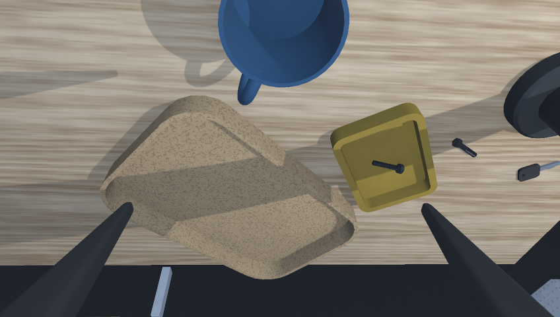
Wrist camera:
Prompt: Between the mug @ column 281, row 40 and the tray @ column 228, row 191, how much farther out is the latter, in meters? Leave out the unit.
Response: 0.126

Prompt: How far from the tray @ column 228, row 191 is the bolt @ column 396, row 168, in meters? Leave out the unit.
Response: 0.200

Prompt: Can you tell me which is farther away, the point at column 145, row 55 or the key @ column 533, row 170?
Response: key @ column 533, row 170

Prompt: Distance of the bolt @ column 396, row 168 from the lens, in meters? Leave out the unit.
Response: 0.369

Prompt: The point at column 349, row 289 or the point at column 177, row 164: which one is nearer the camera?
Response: point at column 177, row 164

